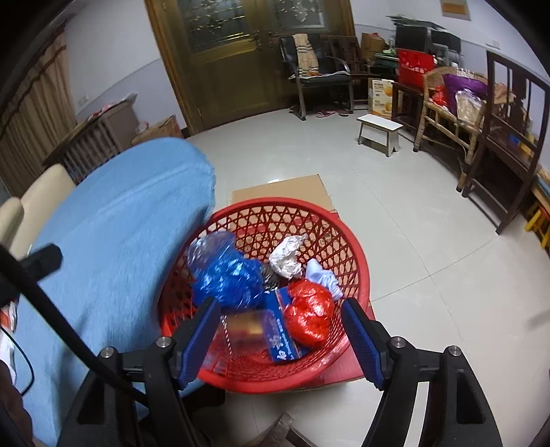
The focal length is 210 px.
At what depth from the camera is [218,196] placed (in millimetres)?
1329

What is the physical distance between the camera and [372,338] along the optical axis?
0.071m

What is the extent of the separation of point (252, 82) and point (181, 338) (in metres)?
2.649

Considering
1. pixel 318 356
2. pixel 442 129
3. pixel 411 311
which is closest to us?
pixel 318 356

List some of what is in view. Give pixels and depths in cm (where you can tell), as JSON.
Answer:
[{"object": "red basket", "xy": [358, 262], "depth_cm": 20.4}, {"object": "clear packet", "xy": [240, 331]}]

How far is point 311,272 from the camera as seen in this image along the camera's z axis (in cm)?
26.6

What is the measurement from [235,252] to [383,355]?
18.3 cm

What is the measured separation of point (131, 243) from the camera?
8.70 inches

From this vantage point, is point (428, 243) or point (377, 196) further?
point (377, 196)

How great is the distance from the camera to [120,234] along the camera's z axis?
242 millimetres

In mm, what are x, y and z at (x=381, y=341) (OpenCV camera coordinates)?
(43, 47, 68)

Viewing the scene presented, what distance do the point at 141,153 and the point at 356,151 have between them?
1377mm

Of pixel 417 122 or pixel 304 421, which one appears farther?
pixel 417 122

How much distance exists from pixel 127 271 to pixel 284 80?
8.648 ft

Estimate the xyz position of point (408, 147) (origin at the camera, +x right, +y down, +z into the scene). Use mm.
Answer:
(1047, -624, 1361)

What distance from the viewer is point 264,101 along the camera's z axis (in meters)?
2.287

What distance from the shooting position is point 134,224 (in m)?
0.248

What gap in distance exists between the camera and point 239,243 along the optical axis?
0.322 metres
